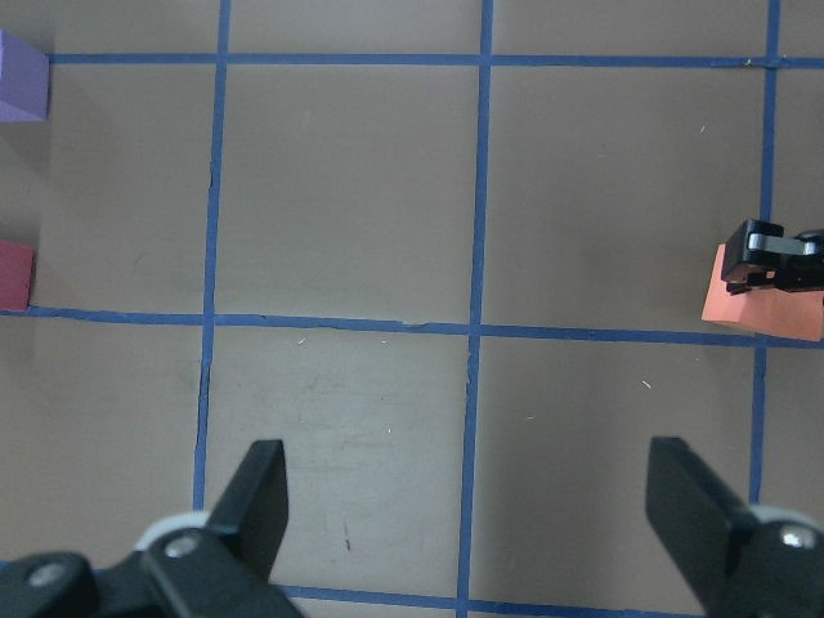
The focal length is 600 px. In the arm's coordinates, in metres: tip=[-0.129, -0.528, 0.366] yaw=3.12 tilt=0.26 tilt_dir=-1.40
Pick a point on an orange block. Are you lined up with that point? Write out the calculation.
Orange block: pixel (770, 312)
Going straight down, the gripper lands at: (468, 371)
Gap right in the picture ≈ 0.222 m
Gap up in the picture ≈ 0.047 m
Picture right, in the arm's axes = (cos(yaw), sin(yaw)) = (cos(3.12), sin(3.12)) = (-1.000, 0.022)
Picture up, in the arm's axes = (-sin(yaw), cos(yaw)) = (-0.022, -1.000)
Move = gap right × picture right + gap up × picture up = 0.222 × (-1.000, 0.022) + 0.047 × (-0.022, -1.000) = (-0.223, -0.042) m
Target = tip + move = (-0.129, -0.528) + (-0.223, -0.042) = (-0.352, -0.570) m
Length of the move = √((-0.223)² + (-0.042)²) = 0.227 m
Lined up (within 0.02 m)? 0.227 ≥ 0.02, so no
